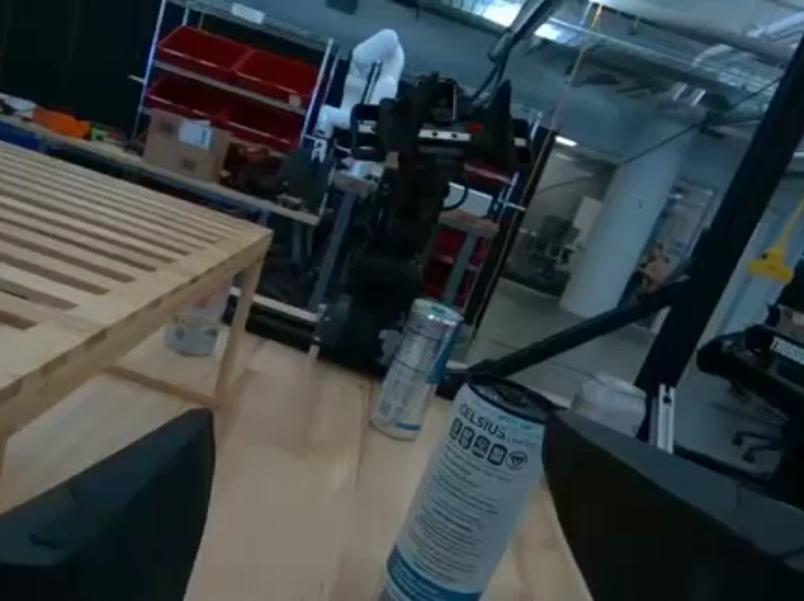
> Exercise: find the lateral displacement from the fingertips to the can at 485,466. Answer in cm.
6.4 to the right
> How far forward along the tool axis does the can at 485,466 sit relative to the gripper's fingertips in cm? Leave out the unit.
16.8
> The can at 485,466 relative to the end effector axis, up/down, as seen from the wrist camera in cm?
10.9 down
